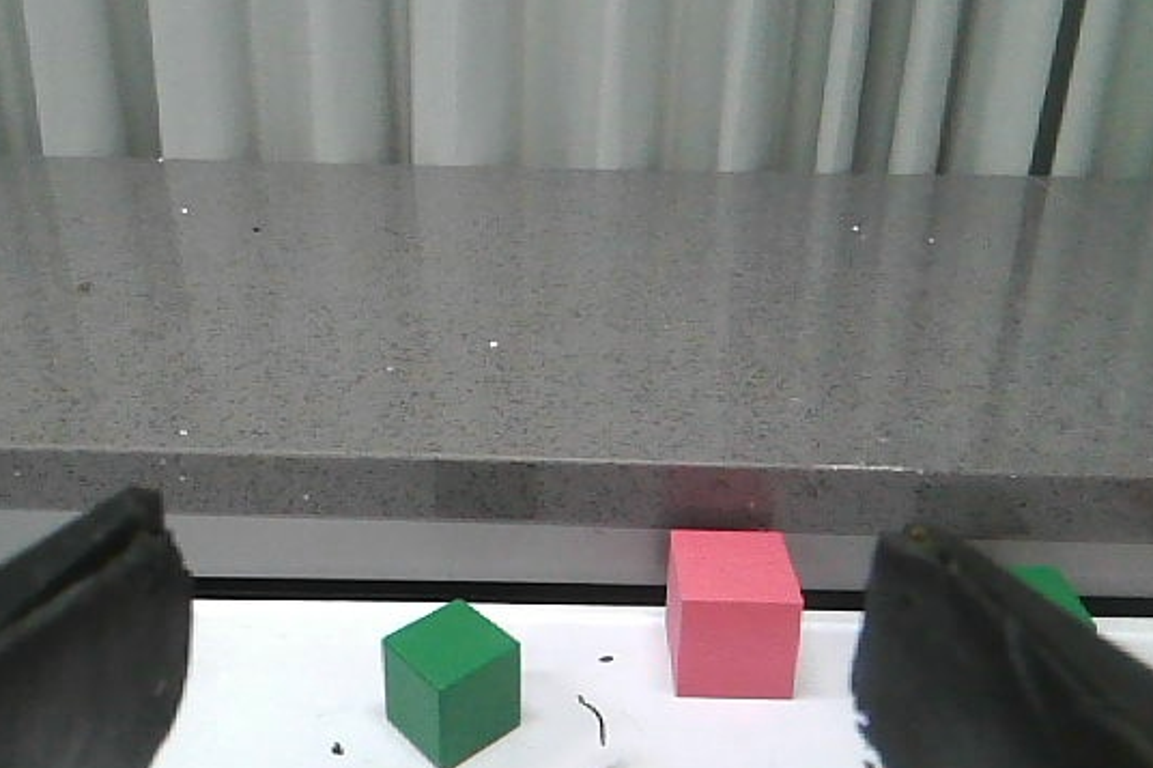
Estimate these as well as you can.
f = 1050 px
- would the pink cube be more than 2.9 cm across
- Yes.
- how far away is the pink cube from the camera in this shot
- I'd say 52.7 cm.
